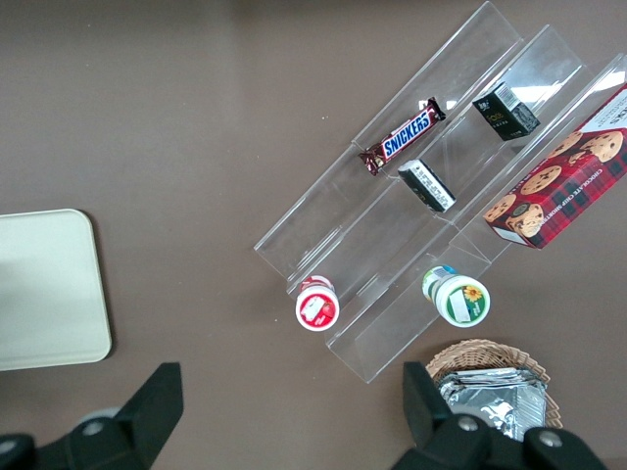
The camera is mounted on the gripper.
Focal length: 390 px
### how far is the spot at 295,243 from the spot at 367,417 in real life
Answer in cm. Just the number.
32.2

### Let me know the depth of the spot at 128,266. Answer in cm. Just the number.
62.4

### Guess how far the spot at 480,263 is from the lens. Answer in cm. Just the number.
50.1

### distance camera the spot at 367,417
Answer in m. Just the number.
0.659

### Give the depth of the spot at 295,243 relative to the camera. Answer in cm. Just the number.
62.1

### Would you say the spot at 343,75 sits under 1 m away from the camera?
yes

